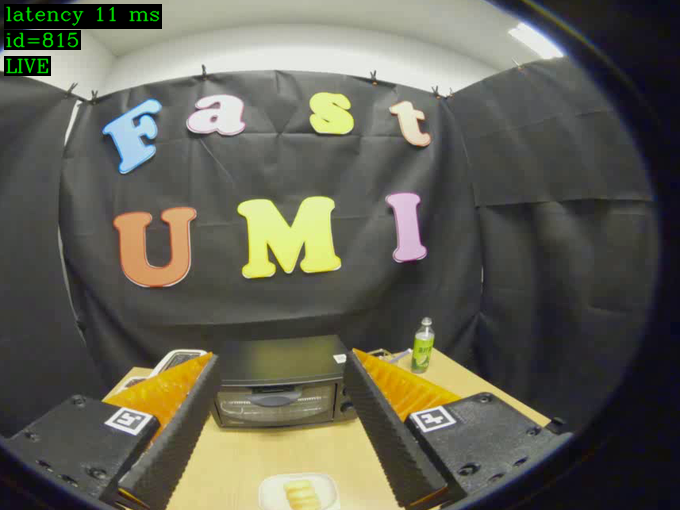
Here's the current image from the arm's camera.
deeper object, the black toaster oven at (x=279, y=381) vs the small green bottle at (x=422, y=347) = small green bottle
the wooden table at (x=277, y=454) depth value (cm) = 37.1
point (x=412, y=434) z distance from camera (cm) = 6.6
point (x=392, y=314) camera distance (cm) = 96.8
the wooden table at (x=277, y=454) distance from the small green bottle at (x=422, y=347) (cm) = 50.7
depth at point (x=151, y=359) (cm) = 69.1
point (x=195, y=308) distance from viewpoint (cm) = 74.6
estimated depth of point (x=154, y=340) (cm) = 69.0
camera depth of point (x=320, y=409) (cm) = 45.8
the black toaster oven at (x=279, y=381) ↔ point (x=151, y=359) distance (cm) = 63.7
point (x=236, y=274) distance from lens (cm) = 80.5
